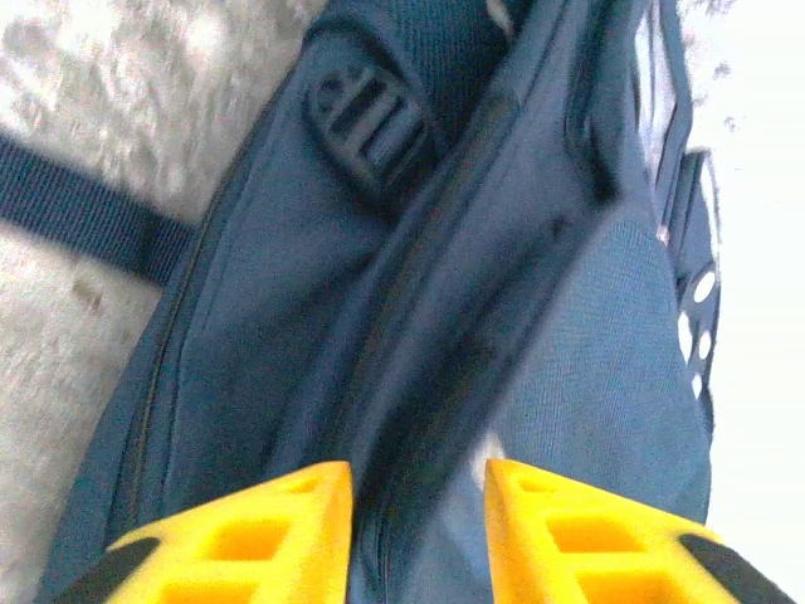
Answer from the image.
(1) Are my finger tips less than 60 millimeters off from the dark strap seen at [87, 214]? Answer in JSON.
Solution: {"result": false}
